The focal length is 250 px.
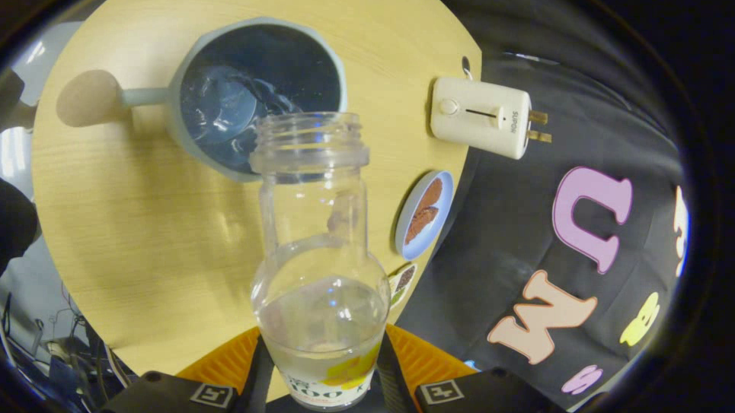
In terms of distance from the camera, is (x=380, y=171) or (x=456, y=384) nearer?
(x=456, y=384)

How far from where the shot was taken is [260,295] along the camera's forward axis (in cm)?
9.1

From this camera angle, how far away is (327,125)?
7.9 cm

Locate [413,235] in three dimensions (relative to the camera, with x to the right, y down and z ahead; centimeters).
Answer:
(9.1, 6.3, 48.2)

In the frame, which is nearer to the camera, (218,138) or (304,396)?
(304,396)

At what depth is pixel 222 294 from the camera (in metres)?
0.231

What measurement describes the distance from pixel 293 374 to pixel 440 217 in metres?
0.516

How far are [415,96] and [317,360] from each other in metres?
0.416

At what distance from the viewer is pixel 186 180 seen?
6.66 inches

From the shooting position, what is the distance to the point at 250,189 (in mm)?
215

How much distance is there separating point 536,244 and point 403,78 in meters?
0.653

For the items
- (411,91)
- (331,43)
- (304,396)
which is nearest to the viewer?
(304,396)

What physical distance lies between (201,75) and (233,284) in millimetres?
247

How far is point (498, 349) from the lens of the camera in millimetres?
635

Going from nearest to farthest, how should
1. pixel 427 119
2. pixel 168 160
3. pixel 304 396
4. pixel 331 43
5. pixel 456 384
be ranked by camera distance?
pixel 456 384 < pixel 304 396 < pixel 168 160 < pixel 331 43 < pixel 427 119

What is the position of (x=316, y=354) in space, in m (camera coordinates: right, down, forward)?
(-0.019, 0.069, 0.084)

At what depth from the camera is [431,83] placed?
39.4 centimetres

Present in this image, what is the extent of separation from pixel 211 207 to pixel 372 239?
0.906 ft

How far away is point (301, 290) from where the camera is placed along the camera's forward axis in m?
0.086

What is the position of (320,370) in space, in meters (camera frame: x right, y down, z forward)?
(-0.018, 0.083, 0.086)

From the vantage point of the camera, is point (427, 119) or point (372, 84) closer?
point (372, 84)

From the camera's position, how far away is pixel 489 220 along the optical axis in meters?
0.751

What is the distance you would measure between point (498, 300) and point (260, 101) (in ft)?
2.795
